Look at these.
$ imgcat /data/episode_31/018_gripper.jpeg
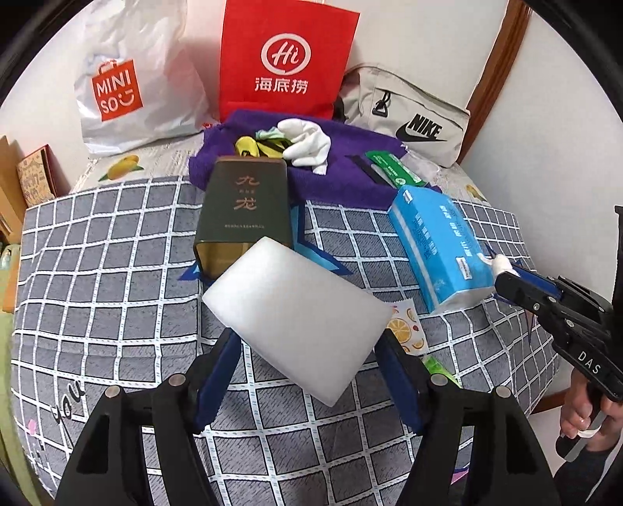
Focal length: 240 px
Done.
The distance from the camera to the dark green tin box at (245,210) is 7.3 in.
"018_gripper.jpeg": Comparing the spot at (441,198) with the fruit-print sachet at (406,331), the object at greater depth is the spot at (441,198).
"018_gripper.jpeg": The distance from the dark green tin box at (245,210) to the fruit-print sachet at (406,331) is 7.3 in.
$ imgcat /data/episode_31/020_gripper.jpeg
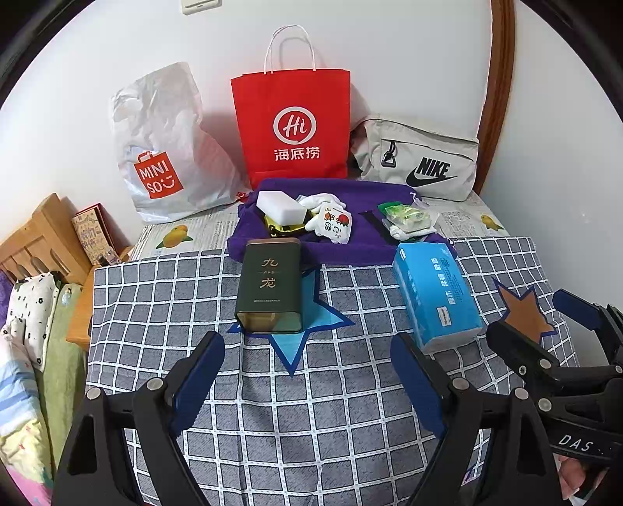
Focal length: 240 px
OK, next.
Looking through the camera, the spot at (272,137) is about 17.0 in away.
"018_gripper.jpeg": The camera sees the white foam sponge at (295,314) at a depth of 4.2 in.
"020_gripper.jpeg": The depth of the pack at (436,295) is 10.9 in.
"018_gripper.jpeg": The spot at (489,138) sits 20.0 in from the camera.
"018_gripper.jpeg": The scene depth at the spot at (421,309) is 9.5 in.
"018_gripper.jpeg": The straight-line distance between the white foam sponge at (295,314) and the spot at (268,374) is 3.9 in.
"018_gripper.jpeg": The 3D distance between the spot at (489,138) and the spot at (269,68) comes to 26.7 in.
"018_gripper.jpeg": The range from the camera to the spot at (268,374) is 7.0 in.
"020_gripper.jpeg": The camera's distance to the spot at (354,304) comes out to 13.3 in.
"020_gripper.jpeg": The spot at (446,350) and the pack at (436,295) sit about 3.3 in from each other.
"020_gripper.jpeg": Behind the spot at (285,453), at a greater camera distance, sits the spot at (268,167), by 10.9 in.
